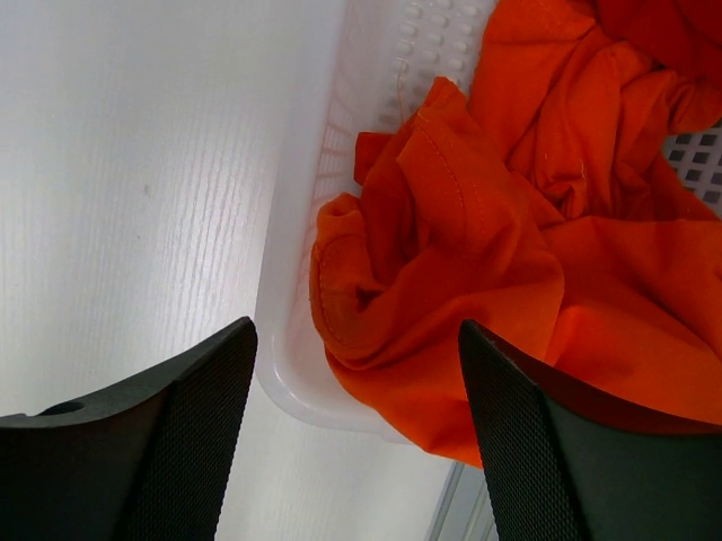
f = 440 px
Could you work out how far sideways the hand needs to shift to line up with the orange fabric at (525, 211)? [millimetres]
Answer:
Right 82 mm
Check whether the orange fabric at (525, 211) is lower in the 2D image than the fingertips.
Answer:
No
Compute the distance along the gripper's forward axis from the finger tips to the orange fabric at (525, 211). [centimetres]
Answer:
7.8 cm
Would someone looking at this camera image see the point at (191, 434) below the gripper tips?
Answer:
Yes
